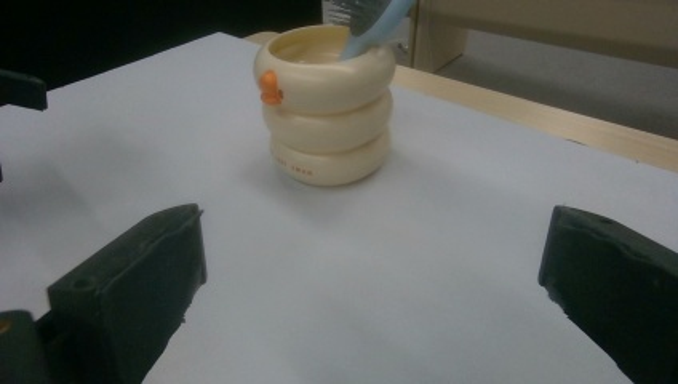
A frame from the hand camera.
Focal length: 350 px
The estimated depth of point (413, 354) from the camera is 186 mm.
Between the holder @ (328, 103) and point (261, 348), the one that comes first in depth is point (261, 348).
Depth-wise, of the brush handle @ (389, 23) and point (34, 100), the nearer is the brush handle @ (389, 23).
